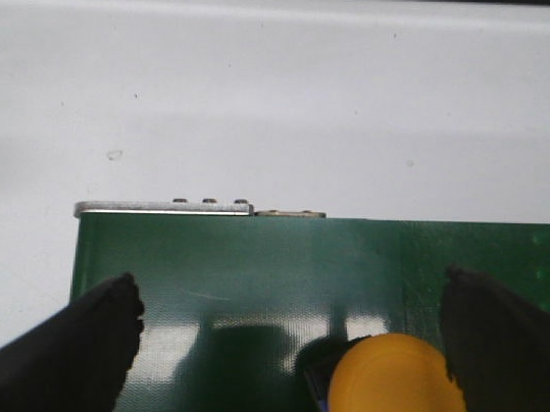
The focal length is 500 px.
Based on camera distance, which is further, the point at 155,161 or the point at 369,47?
the point at 369,47

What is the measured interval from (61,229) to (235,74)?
0.139 metres

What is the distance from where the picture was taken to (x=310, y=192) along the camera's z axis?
0.296m

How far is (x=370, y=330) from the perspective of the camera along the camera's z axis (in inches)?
8.43

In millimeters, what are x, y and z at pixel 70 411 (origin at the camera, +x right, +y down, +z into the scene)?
(-33, 34, 85)

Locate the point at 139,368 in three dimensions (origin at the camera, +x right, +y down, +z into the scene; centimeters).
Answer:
(-5.5, 6.6, 20.9)

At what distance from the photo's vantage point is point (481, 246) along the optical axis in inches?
8.76

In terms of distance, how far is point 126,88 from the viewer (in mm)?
313

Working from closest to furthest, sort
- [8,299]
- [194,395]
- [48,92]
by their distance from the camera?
[194,395]
[8,299]
[48,92]

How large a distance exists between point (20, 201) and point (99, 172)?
1.79 inches

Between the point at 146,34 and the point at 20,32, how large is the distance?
7.8cm

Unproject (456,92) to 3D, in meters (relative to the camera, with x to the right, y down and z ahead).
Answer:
(0.117, -0.073, 0.318)

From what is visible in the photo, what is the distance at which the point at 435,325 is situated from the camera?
0.215 meters

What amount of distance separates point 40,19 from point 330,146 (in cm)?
20.2

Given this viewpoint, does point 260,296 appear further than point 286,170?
No

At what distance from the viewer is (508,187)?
29.9cm

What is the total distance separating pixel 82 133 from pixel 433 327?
0.225m

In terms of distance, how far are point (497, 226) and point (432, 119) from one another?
10.8 cm

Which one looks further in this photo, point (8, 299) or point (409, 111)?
point (409, 111)

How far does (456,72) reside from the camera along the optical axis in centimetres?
32.2

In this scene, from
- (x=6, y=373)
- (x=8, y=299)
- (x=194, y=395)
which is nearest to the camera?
(x=6, y=373)

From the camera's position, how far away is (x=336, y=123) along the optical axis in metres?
0.310

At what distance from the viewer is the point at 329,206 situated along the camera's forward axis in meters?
0.294
